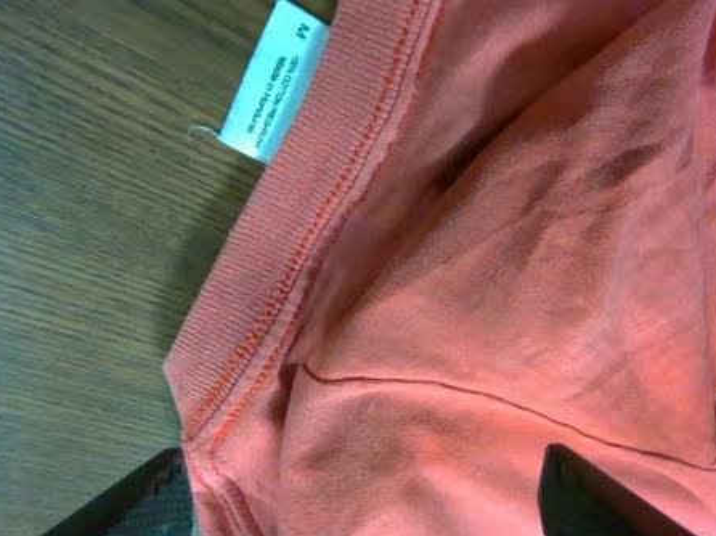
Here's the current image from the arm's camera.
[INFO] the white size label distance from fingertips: 90 mm.
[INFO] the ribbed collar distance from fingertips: 61 mm.
